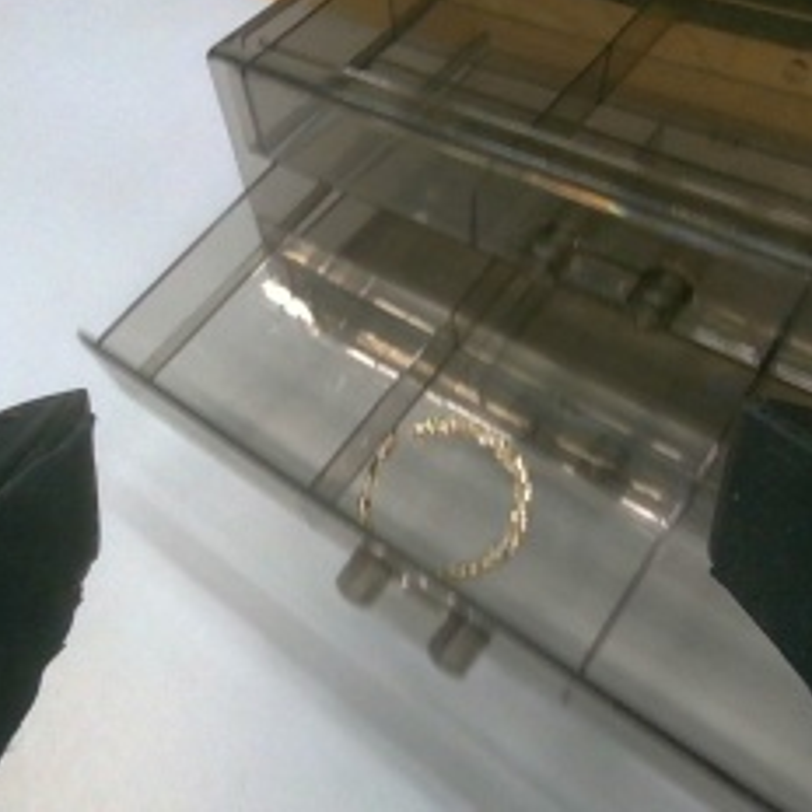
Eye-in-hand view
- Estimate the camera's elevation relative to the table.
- 21.2 cm
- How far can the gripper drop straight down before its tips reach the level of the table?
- 11.6 cm
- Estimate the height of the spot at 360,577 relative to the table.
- 5.0 cm
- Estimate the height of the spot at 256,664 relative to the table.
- 0.0 cm
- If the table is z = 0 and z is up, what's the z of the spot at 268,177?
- 6.7 cm
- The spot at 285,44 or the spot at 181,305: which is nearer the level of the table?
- The spot at 181,305
